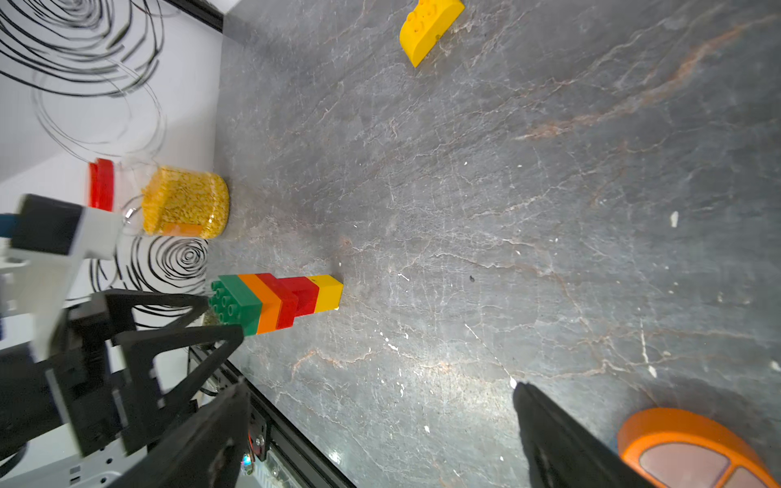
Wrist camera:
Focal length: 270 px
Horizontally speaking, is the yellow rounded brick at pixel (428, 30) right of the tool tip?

Yes.

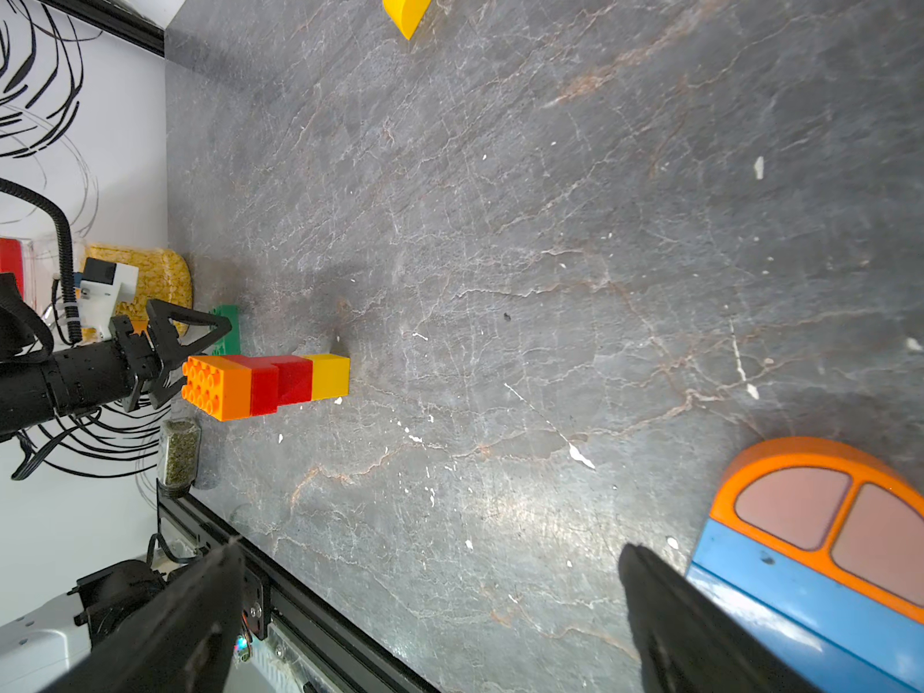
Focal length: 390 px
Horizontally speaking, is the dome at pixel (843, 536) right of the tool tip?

Yes.

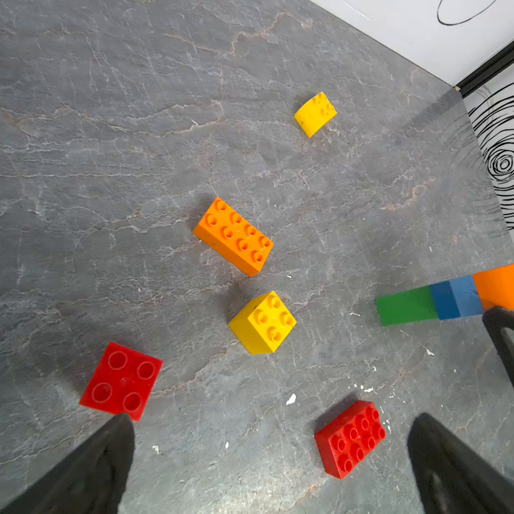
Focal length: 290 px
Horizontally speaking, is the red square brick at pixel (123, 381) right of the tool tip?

No.

